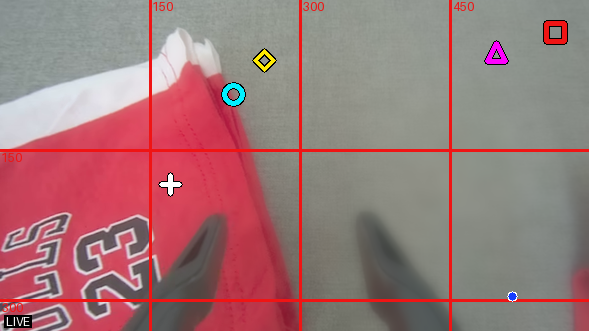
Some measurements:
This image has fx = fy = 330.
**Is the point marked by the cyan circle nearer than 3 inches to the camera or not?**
no

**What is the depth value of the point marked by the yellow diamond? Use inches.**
6.4 inches

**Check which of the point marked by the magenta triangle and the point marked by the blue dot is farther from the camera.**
the point marked by the magenta triangle

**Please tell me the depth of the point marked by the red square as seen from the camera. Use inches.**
6.3 inches

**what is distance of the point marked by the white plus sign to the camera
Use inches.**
5.2 inches

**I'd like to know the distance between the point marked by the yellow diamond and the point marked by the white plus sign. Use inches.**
2.9 inches

